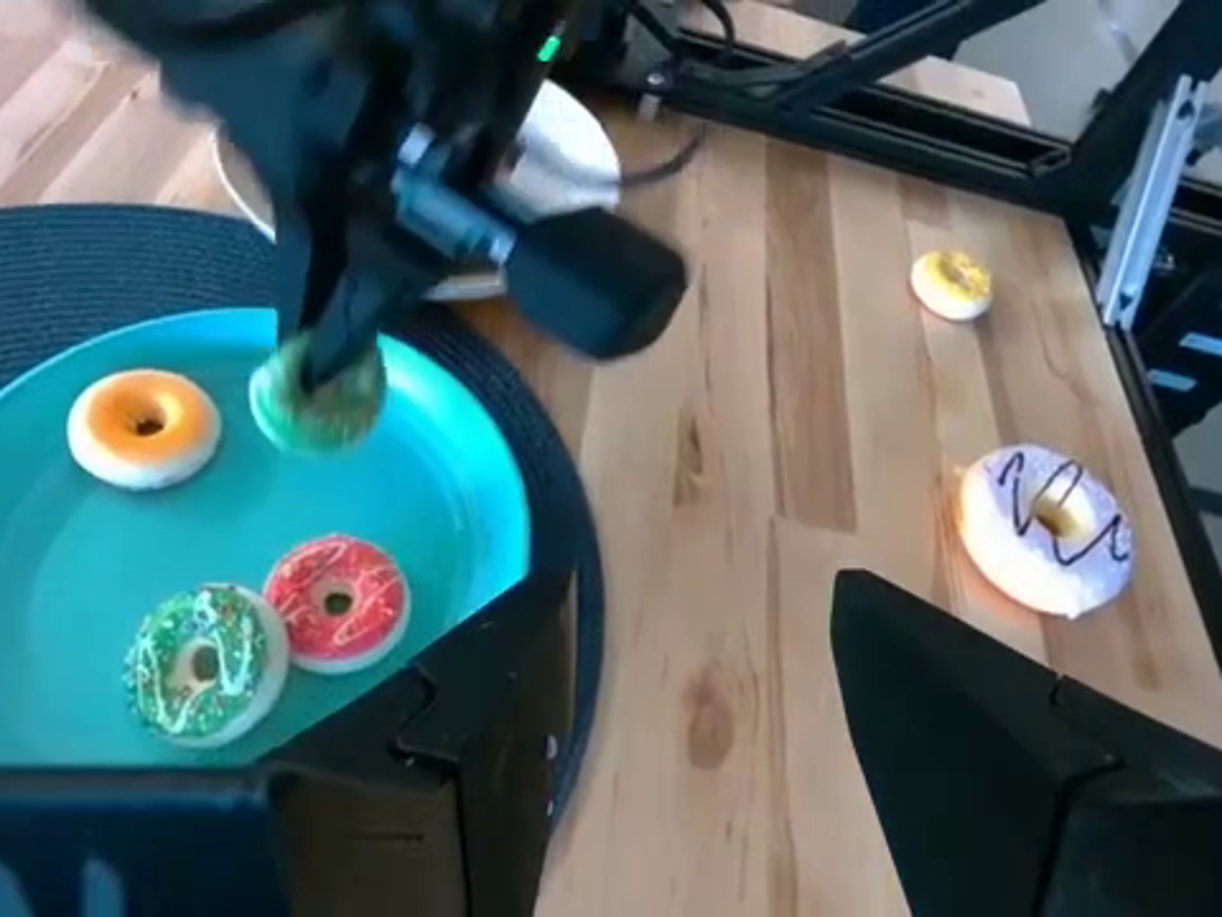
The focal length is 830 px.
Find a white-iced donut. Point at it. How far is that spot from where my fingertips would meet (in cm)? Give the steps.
Where the fingertips would meet: pixel (724, 610), depth ≈ 11.0 cm
White-iced donut: pixel (1045, 533), depth ≈ 37.8 cm
Forward = object depth − fingertip depth = 37.8 − 11.0 = 26.8 cm
Right of the fingertips ≈ 17.3 cm
Down from the fingertips ≈ 1.2 cm
Straight-line distance = √(forward² + right² + down²) = √(26.8² + 17.3² + 1.2²) = 31.9 cm
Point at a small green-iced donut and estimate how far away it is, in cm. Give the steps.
Pixel: (316, 421)
Edges: (250, 384), (380, 407)
Size in pixels = √((380 − 250)² + (407 − 384)²) = 132 px
Actual size ≈ 4.4 cm
Depth = focal length × actual size / size in pixels = 830 × 4.4 / 132 = 27.7 cm
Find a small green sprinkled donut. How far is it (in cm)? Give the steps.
Pixel: (210, 658)
Edges: (159, 609), (256, 720)
Size in pixels = √((256 − 159)² + (720 − 609)²) = 147 px
Actual size ≈ 4.9 cm
Depth = focal length × actual size / size in pixels = 830 × 4.9 / 147 = 27.7 cm
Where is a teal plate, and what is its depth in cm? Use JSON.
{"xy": [34, 561], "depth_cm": 28.4}
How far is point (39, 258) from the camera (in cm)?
36.1
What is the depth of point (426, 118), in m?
0.206
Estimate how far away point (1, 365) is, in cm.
32.8
